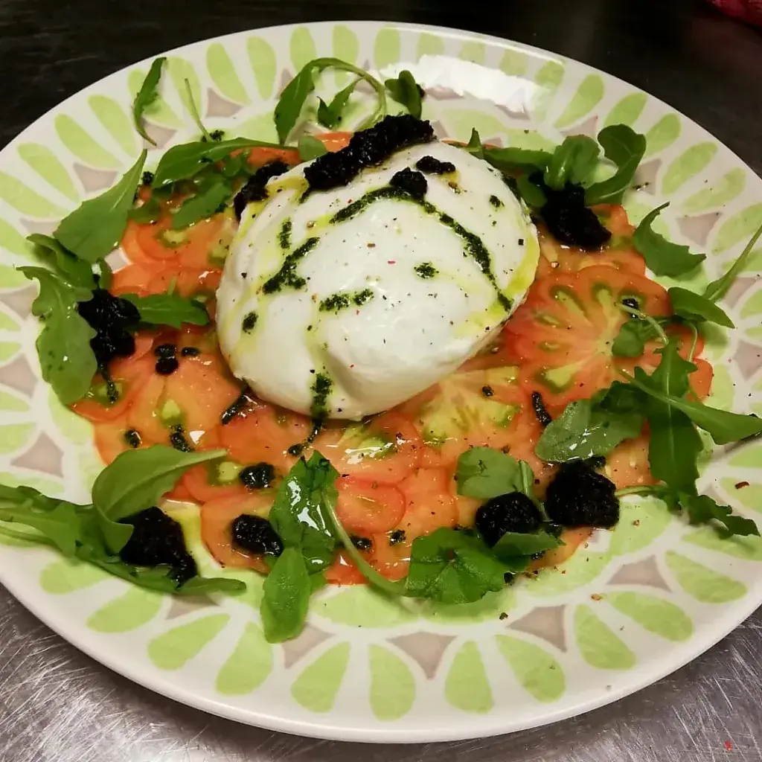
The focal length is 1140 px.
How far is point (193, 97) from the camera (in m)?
0.457
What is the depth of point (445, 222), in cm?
37.3
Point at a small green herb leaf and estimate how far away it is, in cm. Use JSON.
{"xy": [672, 425], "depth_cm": 36.1}
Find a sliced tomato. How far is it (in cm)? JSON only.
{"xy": [577, 330], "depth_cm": 40.7}
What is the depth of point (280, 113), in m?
0.447
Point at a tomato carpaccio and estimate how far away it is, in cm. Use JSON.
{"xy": [393, 439], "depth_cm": 37.9}
